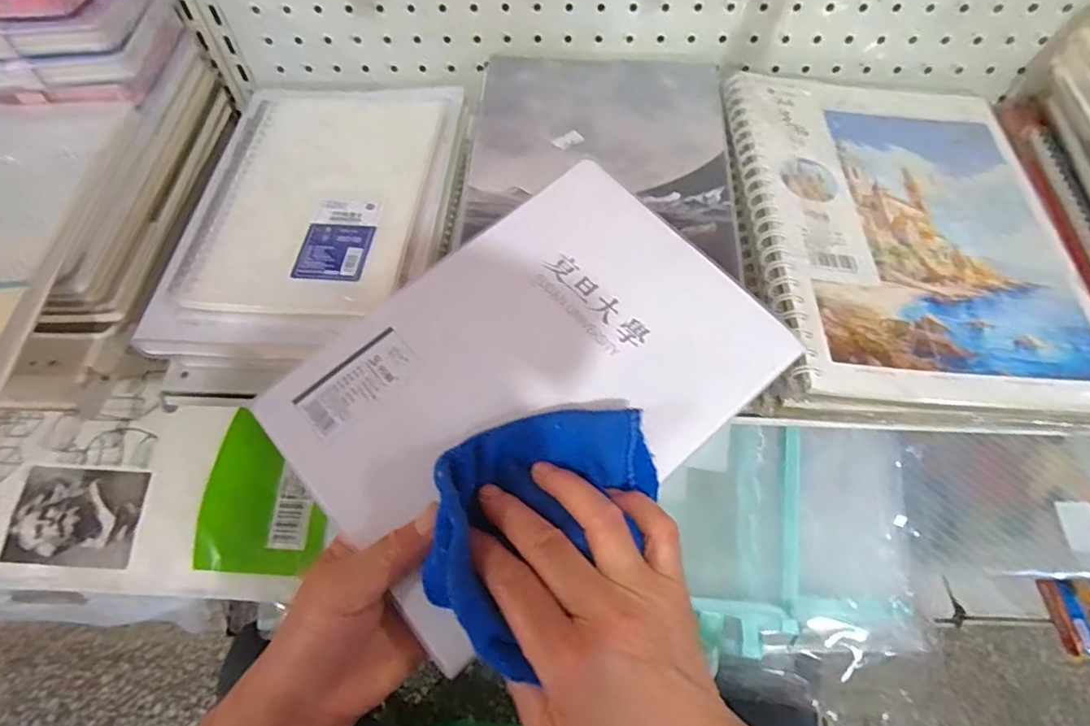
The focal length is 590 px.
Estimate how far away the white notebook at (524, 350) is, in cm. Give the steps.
Endpoints: (334, 529), (708, 257)
Real size ≈ 25.6 cm
Size in pixels = √((708 − 334)² + (529 − 257)²) = 462 px
Depth = focal length × real size ÷ size in pixels = 590 × 25.6 ÷ 462 = 32.7 cm
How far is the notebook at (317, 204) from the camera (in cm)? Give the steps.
Endpoints: (179, 304), (454, 98)
Real size ≈ 25.6 cm
Size in pixels = √((454 − 179)² + (304 − 98)²) = 344 px
Depth = focal length × real size ÷ size in pixels = 590 × 25.6 ÷ 344 = 43.9 cm
